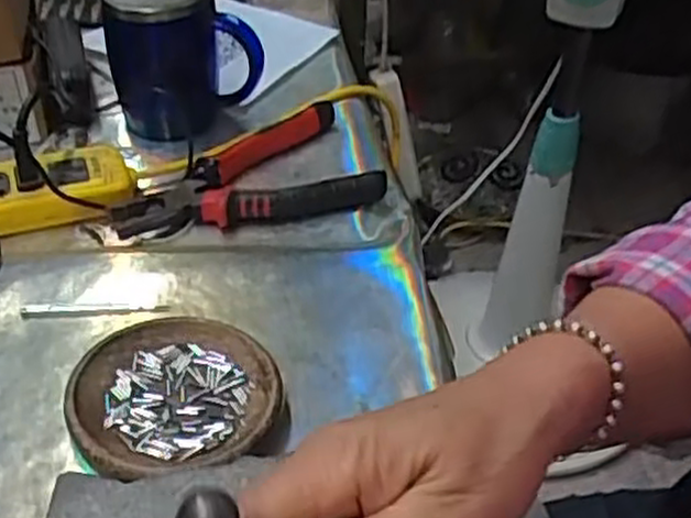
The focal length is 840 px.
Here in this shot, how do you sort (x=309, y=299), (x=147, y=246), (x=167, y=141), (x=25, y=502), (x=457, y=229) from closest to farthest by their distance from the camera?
(x=25, y=502)
(x=309, y=299)
(x=147, y=246)
(x=167, y=141)
(x=457, y=229)

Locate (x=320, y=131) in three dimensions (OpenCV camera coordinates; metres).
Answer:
(-0.022, -0.101, 0.684)

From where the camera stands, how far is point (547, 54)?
1694mm

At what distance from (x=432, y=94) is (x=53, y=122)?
1.135 m

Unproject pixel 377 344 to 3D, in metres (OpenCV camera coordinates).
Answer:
(0.018, 0.051, 0.502)

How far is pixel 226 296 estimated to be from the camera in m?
0.524

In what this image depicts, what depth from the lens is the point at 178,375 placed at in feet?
1.526

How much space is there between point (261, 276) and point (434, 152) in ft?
3.287

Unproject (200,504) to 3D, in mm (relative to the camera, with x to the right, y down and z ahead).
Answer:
(-39, 67, 222)

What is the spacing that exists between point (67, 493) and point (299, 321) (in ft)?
0.652

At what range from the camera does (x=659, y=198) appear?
157.5cm

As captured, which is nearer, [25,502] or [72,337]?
[25,502]

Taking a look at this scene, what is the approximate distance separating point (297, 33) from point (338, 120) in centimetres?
14.8

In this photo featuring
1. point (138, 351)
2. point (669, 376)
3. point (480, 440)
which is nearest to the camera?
point (480, 440)

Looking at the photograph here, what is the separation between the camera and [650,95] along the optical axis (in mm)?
1498

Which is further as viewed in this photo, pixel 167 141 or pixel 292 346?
pixel 167 141

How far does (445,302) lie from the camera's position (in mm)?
1256

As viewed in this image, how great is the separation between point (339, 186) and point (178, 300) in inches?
6.10

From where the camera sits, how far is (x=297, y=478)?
261 mm

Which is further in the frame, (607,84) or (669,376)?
(607,84)

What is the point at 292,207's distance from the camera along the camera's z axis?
0.603 m

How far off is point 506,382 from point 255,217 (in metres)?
0.329

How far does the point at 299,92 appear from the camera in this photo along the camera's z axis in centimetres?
75.9
